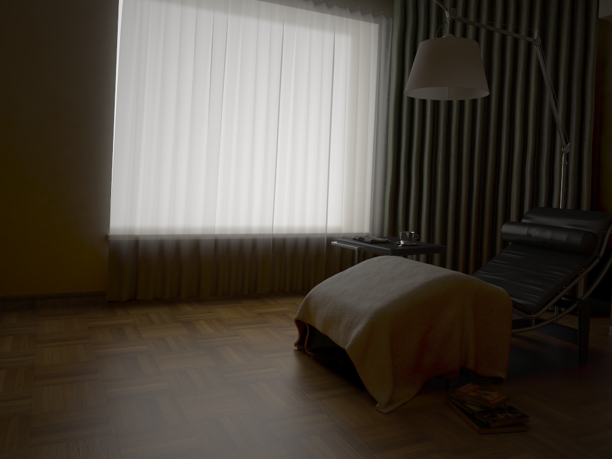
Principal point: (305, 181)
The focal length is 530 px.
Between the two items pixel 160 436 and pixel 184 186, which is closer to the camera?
pixel 160 436

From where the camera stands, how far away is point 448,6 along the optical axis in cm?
417

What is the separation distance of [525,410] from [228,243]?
2293 millimetres

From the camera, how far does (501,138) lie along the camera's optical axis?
4.11m

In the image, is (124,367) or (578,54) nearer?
(124,367)

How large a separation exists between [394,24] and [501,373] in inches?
114

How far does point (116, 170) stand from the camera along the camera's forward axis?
350 centimetres

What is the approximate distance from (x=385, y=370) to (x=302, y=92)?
242 cm

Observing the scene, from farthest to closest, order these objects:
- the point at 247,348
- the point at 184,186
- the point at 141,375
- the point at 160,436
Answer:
1. the point at 184,186
2. the point at 247,348
3. the point at 141,375
4. the point at 160,436

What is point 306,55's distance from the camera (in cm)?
409

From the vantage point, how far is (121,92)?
3.50 meters

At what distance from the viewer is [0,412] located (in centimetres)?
196

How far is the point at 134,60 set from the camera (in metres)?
3.53

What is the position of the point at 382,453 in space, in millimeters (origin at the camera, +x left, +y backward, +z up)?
(-259, -1791, -923)

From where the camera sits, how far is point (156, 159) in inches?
141

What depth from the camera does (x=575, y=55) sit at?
12.9ft

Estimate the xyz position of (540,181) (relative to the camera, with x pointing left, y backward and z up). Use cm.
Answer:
(-178, -400, 0)

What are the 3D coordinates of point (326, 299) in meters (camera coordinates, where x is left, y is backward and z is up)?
(-0.10, -2.57, -0.57)

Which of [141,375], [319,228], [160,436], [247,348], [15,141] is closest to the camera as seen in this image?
[160,436]

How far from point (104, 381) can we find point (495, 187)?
3155 millimetres

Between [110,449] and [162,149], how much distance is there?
220 cm

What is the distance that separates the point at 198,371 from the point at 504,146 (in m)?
2.85
